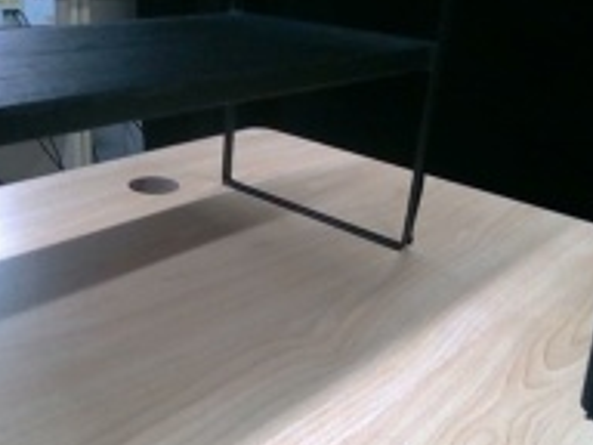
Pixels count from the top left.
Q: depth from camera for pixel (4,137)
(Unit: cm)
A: 27.2
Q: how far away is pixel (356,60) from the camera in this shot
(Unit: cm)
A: 47.3
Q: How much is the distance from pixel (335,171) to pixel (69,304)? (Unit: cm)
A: 43.3
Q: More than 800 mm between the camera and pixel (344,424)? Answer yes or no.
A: no
